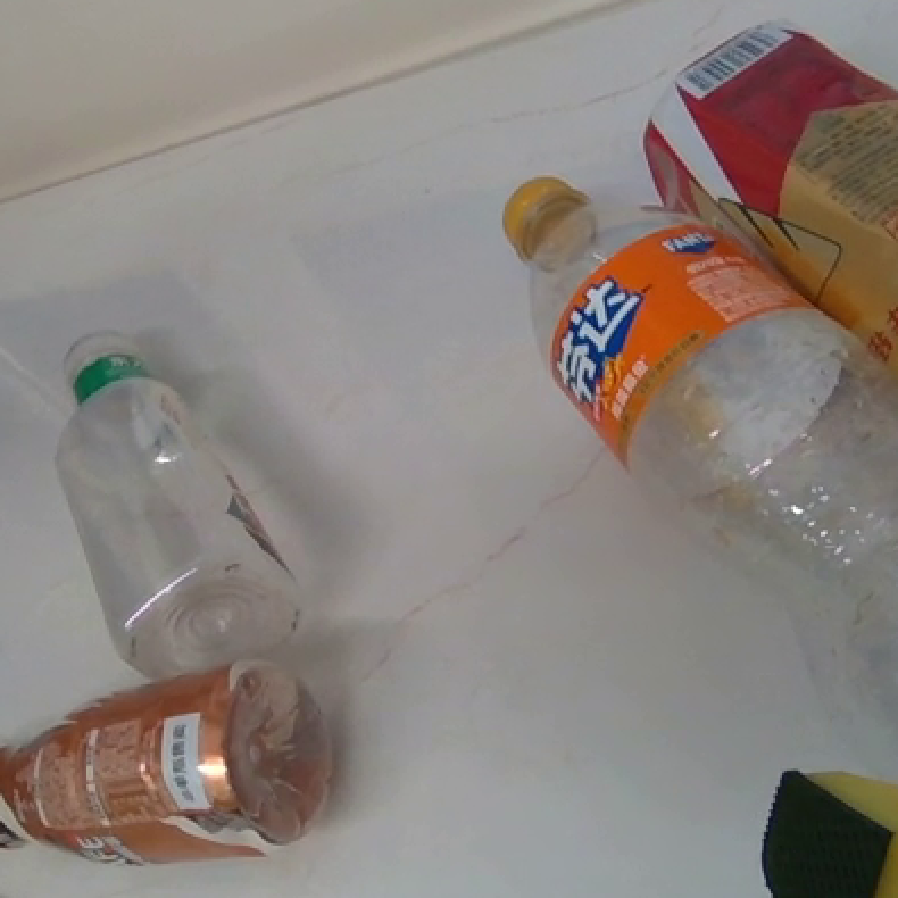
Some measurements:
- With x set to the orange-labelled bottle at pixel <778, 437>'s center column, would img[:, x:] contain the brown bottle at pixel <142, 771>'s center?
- No.
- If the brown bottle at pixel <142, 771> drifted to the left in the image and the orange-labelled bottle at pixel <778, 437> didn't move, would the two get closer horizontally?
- No.
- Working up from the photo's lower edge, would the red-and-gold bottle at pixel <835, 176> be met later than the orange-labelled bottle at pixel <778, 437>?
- Yes.
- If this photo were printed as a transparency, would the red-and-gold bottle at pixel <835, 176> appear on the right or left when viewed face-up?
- Right.
